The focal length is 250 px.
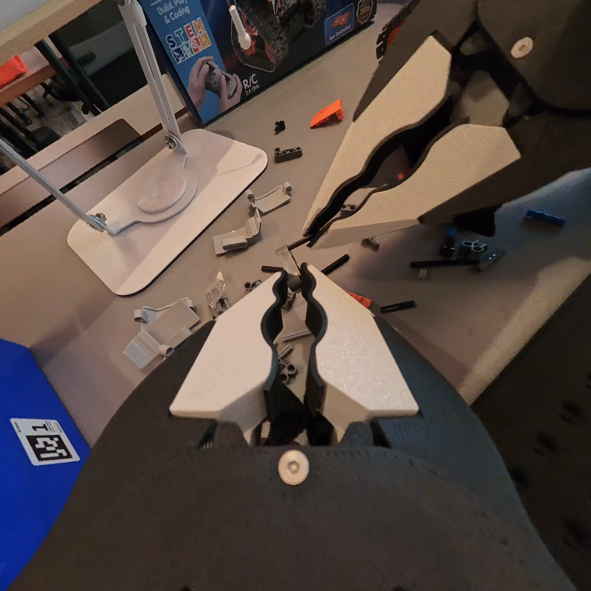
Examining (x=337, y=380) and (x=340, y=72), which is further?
(x=340, y=72)

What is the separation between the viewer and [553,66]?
84 mm

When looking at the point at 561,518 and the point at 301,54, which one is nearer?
the point at 561,518

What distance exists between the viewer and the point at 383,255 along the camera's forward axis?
206 mm

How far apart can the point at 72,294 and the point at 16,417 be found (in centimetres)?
14.0

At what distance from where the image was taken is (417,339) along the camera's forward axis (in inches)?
6.72

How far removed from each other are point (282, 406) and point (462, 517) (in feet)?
0.411

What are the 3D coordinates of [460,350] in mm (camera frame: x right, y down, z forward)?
(108, 36, 162)

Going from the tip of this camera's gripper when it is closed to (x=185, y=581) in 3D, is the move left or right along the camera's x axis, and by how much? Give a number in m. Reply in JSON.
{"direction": "left", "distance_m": 0.016}

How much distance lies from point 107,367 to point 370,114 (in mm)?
263

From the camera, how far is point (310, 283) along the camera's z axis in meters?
0.118

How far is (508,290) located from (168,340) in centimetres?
25.4

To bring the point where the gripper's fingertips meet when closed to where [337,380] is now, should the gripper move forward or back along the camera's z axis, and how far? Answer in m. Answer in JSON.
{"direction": "back", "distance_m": 0.081}

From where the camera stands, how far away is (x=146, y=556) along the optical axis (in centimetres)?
3.9

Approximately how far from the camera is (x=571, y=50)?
0.267 feet

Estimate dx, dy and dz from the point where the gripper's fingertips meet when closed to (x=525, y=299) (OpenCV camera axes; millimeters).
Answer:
(155, 18, 16)

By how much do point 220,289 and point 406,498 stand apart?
0.192m

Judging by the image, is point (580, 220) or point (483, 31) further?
point (580, 220)

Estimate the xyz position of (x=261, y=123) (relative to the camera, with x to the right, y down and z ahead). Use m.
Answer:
(-0.044, -0.226, 0.327)

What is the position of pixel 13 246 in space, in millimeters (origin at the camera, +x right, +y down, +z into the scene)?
(-365, -64, 321)

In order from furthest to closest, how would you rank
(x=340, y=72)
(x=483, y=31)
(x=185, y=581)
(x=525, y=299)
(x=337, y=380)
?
(x=340, y=72), (x=525, y=299), (x=483, y=31), (x=337, y=380), (x=185, y=581)

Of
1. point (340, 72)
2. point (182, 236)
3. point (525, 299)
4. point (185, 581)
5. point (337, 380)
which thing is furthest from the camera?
point (340, 72)

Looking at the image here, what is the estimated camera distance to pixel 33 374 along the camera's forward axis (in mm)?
208

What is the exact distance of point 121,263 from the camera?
0.260 m

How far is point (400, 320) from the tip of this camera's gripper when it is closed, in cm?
8.7

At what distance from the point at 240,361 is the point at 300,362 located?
110mm

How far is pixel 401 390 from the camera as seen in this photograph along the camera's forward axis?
0.223 ft
